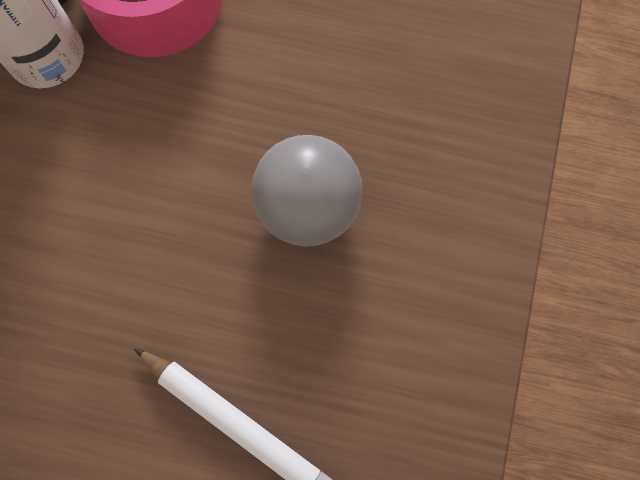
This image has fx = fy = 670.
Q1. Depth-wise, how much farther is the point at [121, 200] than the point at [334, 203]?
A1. 0.062 meters

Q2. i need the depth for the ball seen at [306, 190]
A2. 0.367 meters

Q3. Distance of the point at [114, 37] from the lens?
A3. 0.446 meters

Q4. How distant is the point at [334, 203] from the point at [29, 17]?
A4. 0.208 meters

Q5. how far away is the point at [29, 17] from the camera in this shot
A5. 0.387 meters

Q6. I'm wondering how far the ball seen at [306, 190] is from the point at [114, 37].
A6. 0.187 meters

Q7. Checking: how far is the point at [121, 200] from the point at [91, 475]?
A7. 0.170 meters

